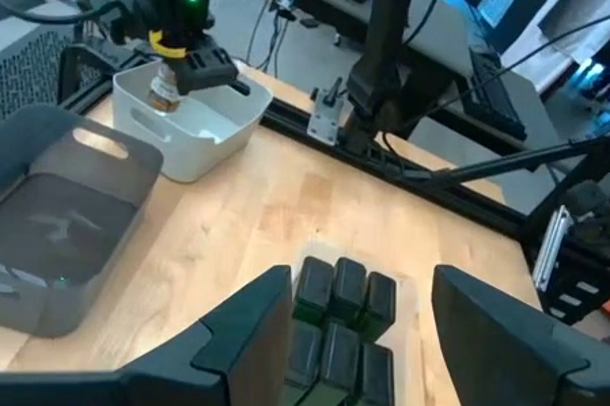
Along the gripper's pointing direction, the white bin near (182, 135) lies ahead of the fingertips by 40 cm.
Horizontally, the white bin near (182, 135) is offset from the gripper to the left.
